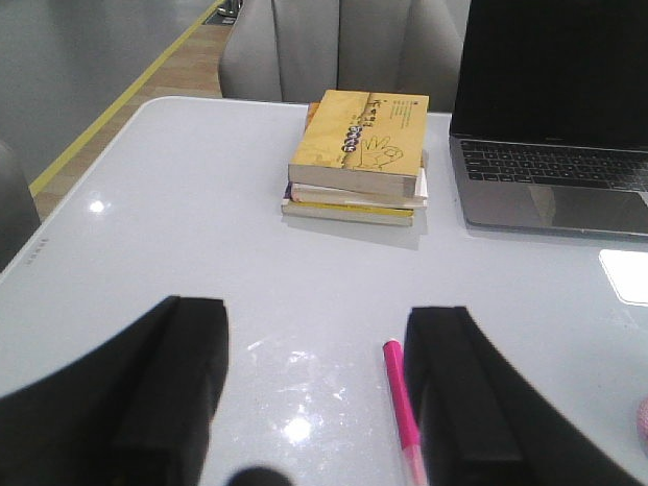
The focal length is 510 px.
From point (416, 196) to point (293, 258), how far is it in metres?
0.16

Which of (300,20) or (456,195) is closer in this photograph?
(456,195)

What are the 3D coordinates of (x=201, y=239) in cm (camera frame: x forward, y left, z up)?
(56.3, 13.4, 0.4)

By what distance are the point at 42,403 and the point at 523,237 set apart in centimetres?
57.5

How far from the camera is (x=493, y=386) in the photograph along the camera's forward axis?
0.281 ft

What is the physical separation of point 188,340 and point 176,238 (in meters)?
0.49

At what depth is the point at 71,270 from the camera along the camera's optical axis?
52.0 centimetres

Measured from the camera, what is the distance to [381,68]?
3.453ft

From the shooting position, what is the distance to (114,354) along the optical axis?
85 millimetres

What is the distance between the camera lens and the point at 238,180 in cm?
65.2

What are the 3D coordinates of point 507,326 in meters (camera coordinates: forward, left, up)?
(0.482, -0.170, -0.078)

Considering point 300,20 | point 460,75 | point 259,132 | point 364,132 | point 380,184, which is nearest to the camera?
point 380,184

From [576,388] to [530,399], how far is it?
0.40 metres

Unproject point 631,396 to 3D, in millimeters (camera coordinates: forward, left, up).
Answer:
(428, -251, -125)

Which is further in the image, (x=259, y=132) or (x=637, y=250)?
(x=259, y=132)

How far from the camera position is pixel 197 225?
0.58m

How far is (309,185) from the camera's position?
1.911 feet

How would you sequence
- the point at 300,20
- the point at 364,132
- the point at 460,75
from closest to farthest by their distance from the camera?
the point at 364,132 → the point at 460,75 → the point at 300,20

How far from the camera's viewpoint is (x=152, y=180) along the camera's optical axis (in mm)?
645

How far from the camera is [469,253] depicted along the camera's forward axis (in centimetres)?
55.8

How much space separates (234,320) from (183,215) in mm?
177

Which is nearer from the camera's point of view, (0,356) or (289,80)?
(0,356)

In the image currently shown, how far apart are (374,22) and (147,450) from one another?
105.8 cm
